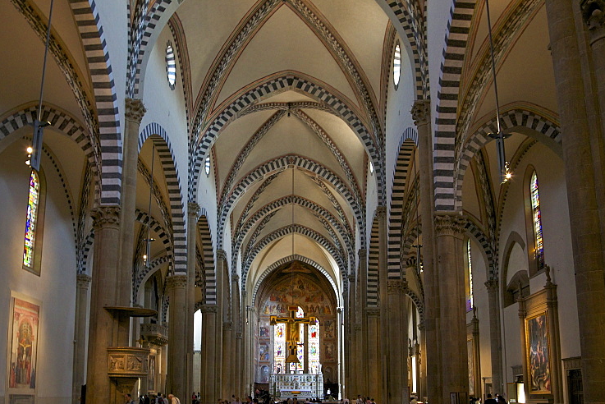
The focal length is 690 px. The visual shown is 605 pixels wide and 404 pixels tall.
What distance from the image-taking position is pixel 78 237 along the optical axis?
26.4 m

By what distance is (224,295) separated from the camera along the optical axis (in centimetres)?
3548

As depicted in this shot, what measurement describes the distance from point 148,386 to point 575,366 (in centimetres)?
2695

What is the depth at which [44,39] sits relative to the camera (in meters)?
17.2

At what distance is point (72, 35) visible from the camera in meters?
16.0

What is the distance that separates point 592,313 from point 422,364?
32.8 metres

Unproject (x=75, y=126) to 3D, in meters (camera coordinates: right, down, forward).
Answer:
(-6.51, -2.16, 19.66)

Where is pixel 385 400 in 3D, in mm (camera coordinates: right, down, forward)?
(2911, 6964, 24066)

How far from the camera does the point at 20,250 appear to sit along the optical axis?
72.1 feet

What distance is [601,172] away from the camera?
784cm

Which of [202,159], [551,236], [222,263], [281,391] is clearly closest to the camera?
[551,236]

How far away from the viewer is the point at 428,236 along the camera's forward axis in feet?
53.1

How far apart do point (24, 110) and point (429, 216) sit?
11714 mm

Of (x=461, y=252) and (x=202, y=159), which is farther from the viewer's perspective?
(x=202, y=159)

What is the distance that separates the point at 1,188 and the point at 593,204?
1808cm

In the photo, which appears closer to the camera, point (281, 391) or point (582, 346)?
point (582, 346)

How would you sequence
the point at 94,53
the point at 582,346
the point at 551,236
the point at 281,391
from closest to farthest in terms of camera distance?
the point at 582,346, the point at 94,53, the point at 551,236, the point at 281,391

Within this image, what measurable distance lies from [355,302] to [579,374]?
19.0 meters

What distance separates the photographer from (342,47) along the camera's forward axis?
76.2 feet

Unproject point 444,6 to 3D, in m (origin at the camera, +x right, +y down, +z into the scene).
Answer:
(3.03, -4.16, 14.79)

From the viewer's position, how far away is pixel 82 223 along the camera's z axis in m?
26.3

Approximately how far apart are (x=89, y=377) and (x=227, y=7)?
41.1 ft

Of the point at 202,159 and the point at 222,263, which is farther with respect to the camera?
the point at 222,263
